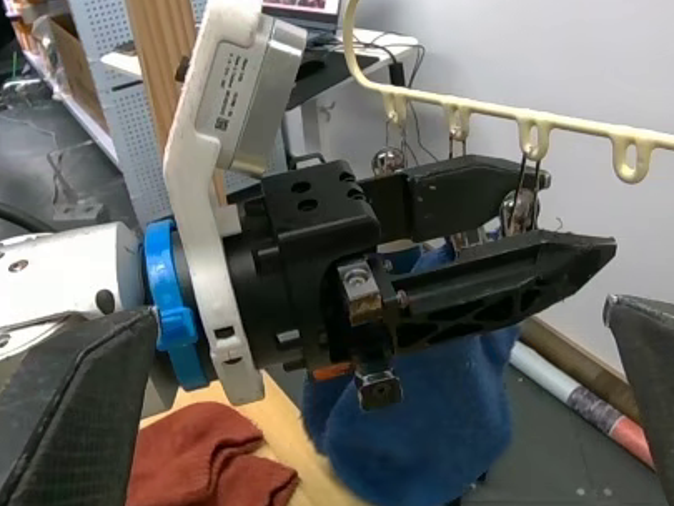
Question: the spot at pixel (341, 232) further than 40 centimeters from cam
Answer: No

Question: Camera-wise, the spot at pixel (533, 120) or the spot at pixel (177, 332), which is closer? Answer in a sentence.
Answer: The spot at pixel (177, 332) is nearer the lens.

Question: How far away from the viewer does the spot at pixel (538, 235) sit? Tell me briefly.
Answer: Looks like 19.1 centimeters.

Question: depth from camera for the spot at pixel (263, 147)
Answer in a sentence.
Answer: The spot at pixel (263, 147) sits about 17.1 centimeters away.

